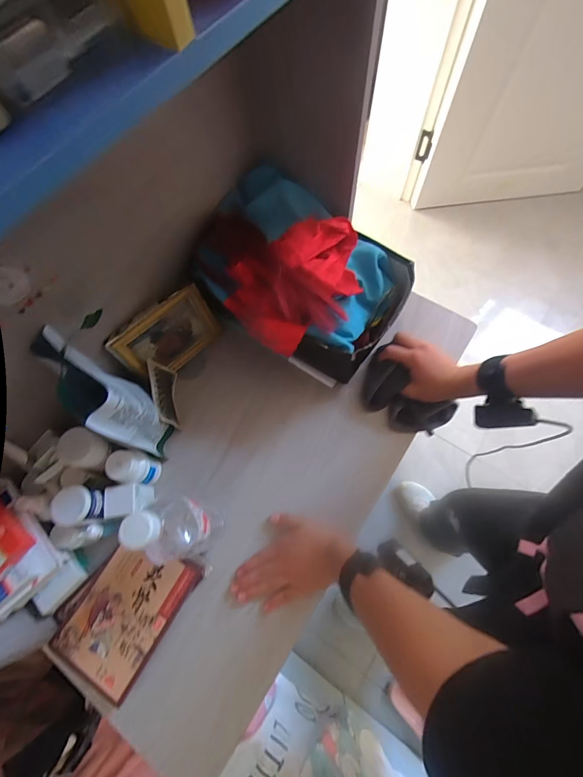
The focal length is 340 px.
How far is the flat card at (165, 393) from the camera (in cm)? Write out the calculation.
Edge pixels: (148, 359), (178, 428)
Actual span ≈ 12.2 cm
Apparent span = √((178 − 148)² + (428 − 359)²) = 75 px
Depth = focal length × actual span ÷ apparent span = 340 × 12.2 ÷ 75 = 55.3 cm
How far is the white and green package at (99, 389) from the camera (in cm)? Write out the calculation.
Edge pixels: (29, 347), (167, 440)
Actual span ≈ 22.5 cm
Apparent span = √((167 − 29)² + (440 − 347)²) = 166 px
Depth = focal length × actual span ÷ apparent span = 340 × 22.5 ÷ 166 = 46.1 cm
